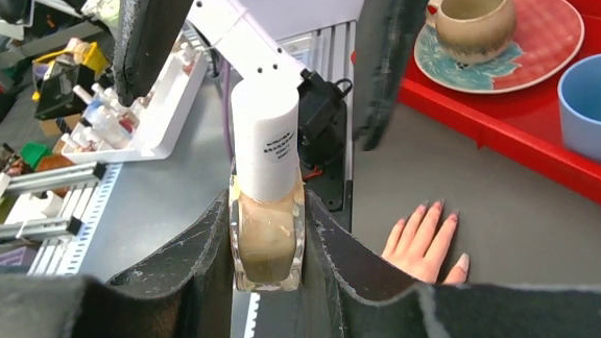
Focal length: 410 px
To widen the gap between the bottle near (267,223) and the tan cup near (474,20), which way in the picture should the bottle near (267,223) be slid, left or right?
left
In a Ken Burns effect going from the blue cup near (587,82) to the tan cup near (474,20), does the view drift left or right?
left
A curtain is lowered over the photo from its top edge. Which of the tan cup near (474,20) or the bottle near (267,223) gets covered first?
the tan cup
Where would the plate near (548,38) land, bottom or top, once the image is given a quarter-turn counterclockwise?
top
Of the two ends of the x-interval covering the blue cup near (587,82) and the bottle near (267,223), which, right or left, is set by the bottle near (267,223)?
left
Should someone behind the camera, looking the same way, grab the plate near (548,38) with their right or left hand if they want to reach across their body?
left
